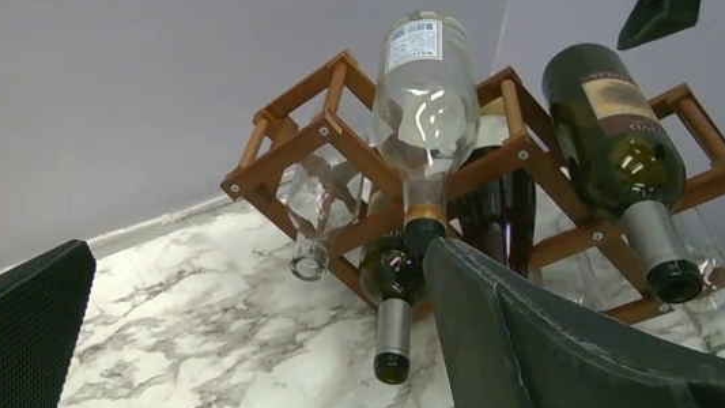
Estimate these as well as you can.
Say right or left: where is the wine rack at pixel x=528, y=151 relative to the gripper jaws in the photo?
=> Right.
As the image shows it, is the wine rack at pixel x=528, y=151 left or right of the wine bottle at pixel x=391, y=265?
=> Right.
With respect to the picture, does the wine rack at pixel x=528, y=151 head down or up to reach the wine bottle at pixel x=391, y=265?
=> Down.
